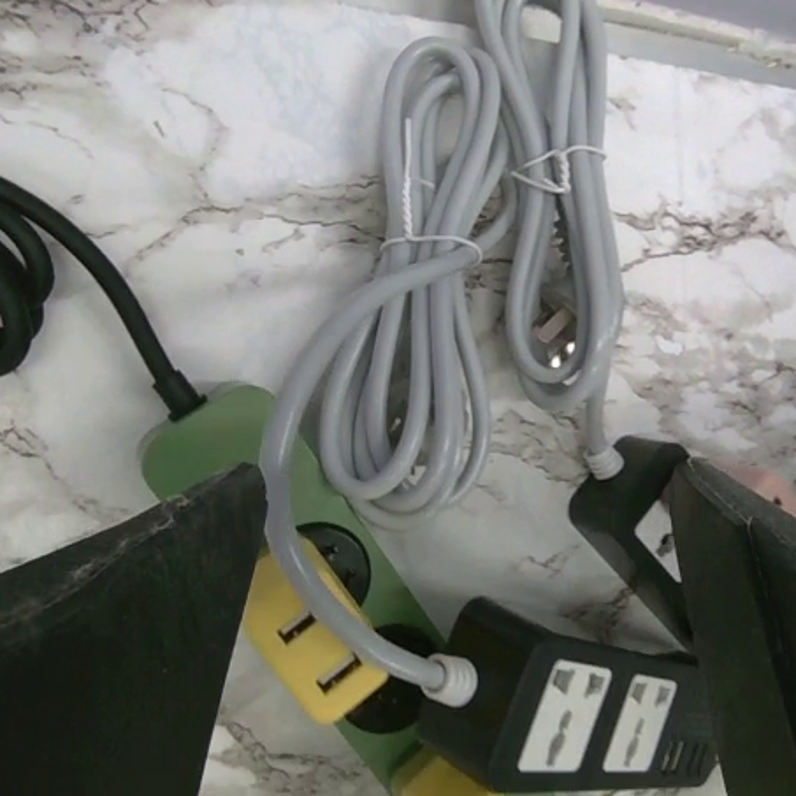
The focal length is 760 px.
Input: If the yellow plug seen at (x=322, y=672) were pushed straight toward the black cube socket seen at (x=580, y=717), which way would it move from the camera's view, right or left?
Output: right
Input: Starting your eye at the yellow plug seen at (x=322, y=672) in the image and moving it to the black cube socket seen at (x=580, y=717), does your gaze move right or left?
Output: right
